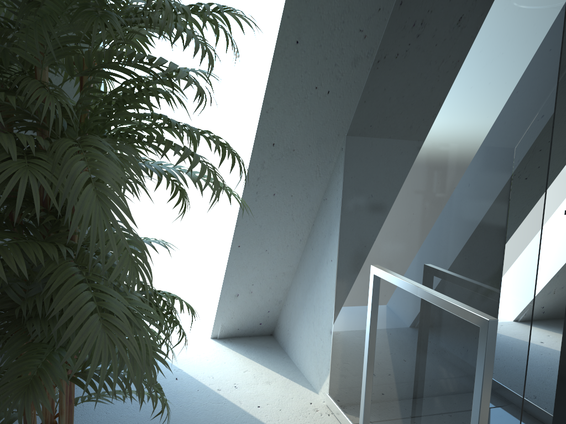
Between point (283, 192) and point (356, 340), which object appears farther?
point (283, 192)

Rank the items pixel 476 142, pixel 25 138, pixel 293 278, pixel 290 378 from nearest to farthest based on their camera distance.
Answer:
pixel 25 138 → pixel 476 142 → pixel 290 378 → pixel 293 278

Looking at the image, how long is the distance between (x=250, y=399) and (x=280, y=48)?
1718 millimetres

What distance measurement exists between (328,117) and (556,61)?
3.82ft

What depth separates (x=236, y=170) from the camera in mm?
2635

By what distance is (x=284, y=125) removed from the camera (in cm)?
224

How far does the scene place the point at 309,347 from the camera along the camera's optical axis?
2755mm

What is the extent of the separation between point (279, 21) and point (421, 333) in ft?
4.24

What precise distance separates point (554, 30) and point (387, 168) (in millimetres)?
850

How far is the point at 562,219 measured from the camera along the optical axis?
2.36m

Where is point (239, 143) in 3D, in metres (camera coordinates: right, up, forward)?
(-0.23, 0.36, 2.57)

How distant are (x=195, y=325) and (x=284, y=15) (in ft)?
7.59

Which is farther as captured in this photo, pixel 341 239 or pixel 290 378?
pixel 290 378

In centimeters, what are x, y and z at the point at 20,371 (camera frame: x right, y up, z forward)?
(-50, -31, 94)

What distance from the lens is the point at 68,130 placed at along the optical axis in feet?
3.99

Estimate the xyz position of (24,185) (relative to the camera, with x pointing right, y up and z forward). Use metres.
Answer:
(-0.45, 0.05, 0.86)

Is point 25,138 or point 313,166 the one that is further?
point 313,166

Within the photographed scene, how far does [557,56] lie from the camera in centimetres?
119

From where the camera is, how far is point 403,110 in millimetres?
1862

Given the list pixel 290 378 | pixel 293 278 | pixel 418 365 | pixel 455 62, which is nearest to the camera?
pixel 455 62

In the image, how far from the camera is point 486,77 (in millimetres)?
1431

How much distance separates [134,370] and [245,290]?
2.10m

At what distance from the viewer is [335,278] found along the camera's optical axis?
2.43 metres
